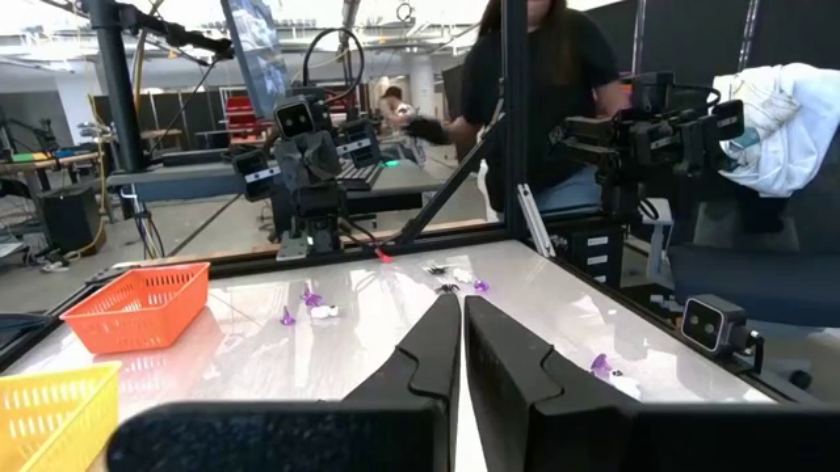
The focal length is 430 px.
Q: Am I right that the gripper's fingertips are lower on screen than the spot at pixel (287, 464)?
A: No.
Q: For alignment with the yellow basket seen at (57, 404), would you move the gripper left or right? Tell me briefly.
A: Looks like left.
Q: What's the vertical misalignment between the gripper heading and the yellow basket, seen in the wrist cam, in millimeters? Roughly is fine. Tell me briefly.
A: Just 197 mm down.
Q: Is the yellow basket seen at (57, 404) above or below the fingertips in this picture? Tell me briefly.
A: The yellow basket seen at (57, 404) appears below the fingertips in the picture.
